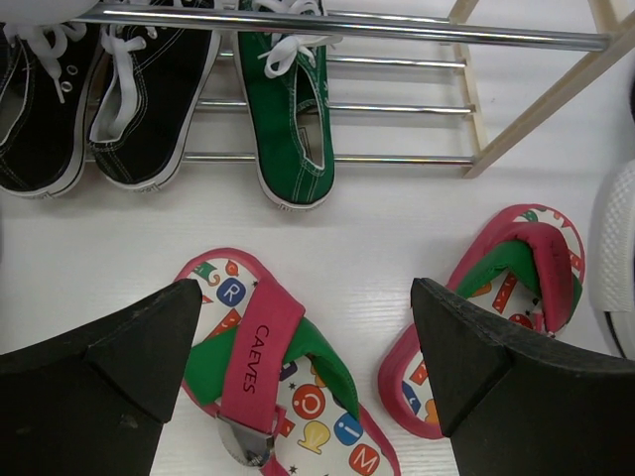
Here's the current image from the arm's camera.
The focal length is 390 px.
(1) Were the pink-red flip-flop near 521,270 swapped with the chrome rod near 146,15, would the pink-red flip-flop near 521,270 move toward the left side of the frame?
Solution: yes
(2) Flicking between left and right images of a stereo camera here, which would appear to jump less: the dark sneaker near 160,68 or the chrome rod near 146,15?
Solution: the dark sneaker
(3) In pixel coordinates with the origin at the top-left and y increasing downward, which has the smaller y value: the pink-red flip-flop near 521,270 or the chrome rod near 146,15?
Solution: the chrome rod
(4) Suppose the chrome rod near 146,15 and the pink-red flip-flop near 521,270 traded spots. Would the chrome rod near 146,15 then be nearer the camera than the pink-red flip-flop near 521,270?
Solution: no
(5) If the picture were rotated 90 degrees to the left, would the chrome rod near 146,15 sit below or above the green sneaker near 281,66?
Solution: below
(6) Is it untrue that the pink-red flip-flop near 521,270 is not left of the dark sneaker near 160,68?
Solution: no
